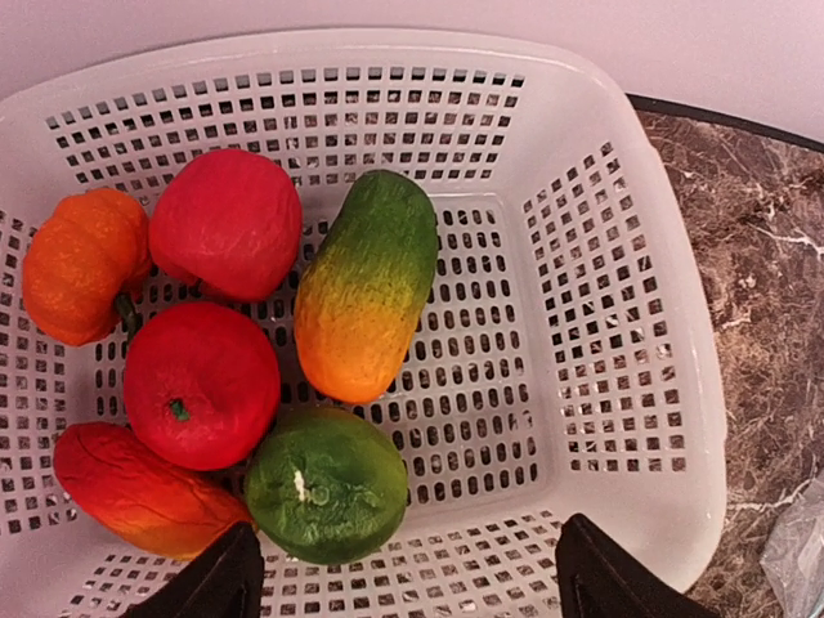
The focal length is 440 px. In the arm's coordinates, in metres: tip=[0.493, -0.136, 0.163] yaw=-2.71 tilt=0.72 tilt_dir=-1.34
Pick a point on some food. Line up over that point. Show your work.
Food: pixel (327, 475)
Going straight down, the gripper lands at: (376, 498)
Offset right in the picture ≈ -0.020 m
Offset up in the picture ≈ 0.009 m
Picture right, in the arm's axes = (cos(yaw), sin(yaw)) = (cos(-2.71), sin(-2.71)) = (-0.908, -0.418)
Picture up, in the arm's axes = (-sin(yaw), cos(yaw)) = (0.418, -0.908)
Move = offset right · picture right + offset up · picture up = -0.020 · (-0.908, -0.418) + 0.009 · (0.418, -0.908) = (0.022, 0.000) m
New position = tip + move = (0.493, -0.136) + (0.022, 0.000) = (0.515, -0.136) m
Length of the move = √(0.022² + 0.000²) = 0.022 m
Already lined up (within 0.02 m)? 0.022 ≥ 0.02, so no
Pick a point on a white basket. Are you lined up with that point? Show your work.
White basket: pixel (556, 393)
Going straight down, the gripper lands at: (376, 498)
Offset right in the picture ≈ 0.106 m
Offset up in the picture ≈ 0.046 m
Picture right, in the arm's axes = (cos(yaw), sin(yaw)) = (cos(-2.71), sin(-2.71)) = (-0.908, -0.418)
Picture up, in the arm's axes = (-sin(yaw), cos(yaw)) = (0.418, -0.908)
Move = offset right · picture right + offset up · picture up = 0.106 · (-0.908, -0.418) + 0.046 · (0.418, -0.908) = (-0.077, -0.086) m
New position = tip + move = (0.493, -0.136) + (-0.077, -0.086) = (0.416, -0.222) m
Length of the move = √((-0.077)² + (-0.086)²) = 0.115 m
Lined up (within 0.02 m)? 0.115 ≥ 0.02, so no
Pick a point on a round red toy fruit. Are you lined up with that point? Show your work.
Round red toy fruit: pixel (201, 379)
Going straight down, the gripper lands at: (376, 498)
Offset right in the picture ≈ -0.070 m
Offset up in the picture ≈ 0.046 m
Picture right, in the arm's axes = (cos(yaw), sin(yaw)) = (cos(-2.71), sin(-2.71)) = (-0.908, -0.418)
Picture up, in the arm's axes = (-sin(yaw), cos(yaw)) = (0.418, -0.908)
Move = offset right · picture right + offset up · picture up = -0.070 · (-0.908, -0.418) + 0.046 · (0.418, -0.908) = (0.083, -0.013) m
New position = tip + move = (0.493, -0.136) + (0.083, -0.013) = (0.576, -0.149) m
Length of the move = √(0.083² + (-0.013)²) = 0.084 m
Lined up (within 0.02 m)? 0.084 ≥ 0.02, so no
